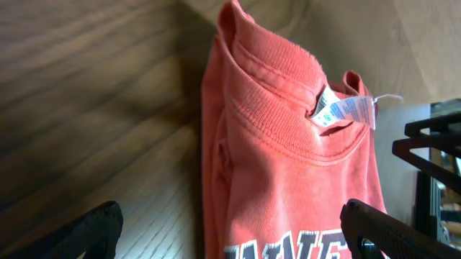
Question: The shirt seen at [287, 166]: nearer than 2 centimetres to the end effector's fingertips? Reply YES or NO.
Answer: NO.

